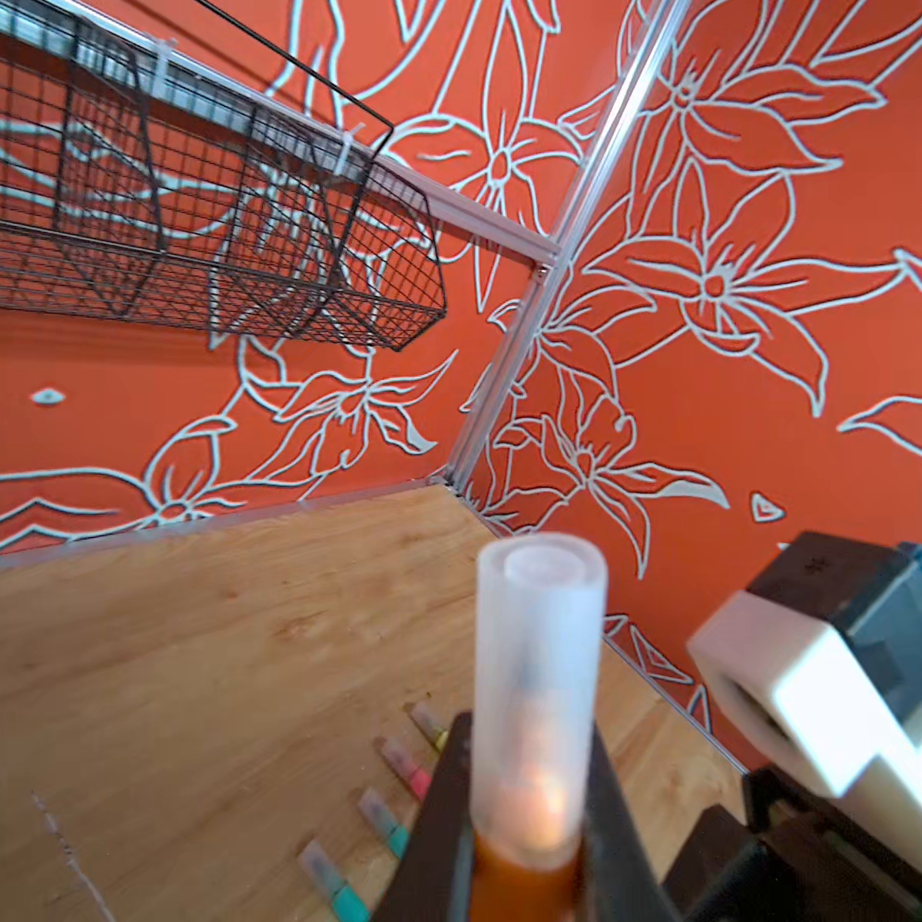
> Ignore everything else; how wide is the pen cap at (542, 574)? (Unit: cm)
1.6 centimeters
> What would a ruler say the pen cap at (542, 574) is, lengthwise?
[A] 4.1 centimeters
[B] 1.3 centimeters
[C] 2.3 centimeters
[A] 4.1 centimeters
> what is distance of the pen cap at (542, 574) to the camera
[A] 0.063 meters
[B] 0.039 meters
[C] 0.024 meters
[A] 0.063 meters
